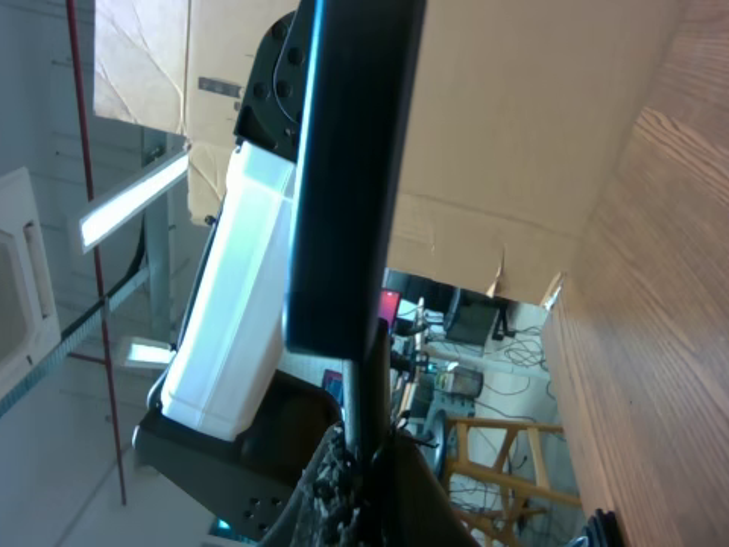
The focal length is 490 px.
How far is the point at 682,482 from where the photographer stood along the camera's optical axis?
421 mm

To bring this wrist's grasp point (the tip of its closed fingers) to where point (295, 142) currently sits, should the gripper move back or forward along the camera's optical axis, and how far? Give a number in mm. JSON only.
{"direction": "forward", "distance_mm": 119}

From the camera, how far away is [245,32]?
0.707 metres

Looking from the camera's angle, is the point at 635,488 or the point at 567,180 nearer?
the point at 635,488

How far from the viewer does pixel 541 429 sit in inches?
95.43

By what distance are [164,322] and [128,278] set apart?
2.130 ft

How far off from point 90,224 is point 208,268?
2.752 meters

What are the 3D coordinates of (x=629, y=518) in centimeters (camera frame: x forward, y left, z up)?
(48.1, -26.5, -24.6)

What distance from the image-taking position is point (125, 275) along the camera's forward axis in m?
4.039

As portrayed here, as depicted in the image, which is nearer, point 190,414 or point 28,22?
point 190,414

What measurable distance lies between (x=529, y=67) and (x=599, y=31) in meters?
0.099

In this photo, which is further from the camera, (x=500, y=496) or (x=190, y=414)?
(x=500, y=496)

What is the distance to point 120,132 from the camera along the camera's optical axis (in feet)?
11.806

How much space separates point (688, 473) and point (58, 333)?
306.9 centimetres

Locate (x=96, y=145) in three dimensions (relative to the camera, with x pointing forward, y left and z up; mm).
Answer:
(3459, 1852, 889)

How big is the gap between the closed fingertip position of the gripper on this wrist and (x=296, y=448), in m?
0.251

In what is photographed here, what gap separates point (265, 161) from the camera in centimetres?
22.4

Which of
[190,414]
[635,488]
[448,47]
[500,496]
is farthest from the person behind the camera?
[500,496]

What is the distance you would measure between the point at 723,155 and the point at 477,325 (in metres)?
3.129

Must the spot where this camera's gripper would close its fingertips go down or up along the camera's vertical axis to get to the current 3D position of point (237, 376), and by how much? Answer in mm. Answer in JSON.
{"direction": "down", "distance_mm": 23}

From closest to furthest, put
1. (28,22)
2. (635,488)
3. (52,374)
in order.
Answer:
(635,488) → (28,22) → (52,374)

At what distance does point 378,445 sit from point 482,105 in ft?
2.368

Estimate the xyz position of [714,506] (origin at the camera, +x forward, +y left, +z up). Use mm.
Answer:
(378, -278, -185)

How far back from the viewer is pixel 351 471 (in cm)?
7.3

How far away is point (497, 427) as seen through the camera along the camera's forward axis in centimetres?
251.7

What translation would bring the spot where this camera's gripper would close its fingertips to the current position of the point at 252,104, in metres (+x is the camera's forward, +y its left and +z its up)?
(0.117, 0.051, 0.107)

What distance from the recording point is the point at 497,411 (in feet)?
11.706
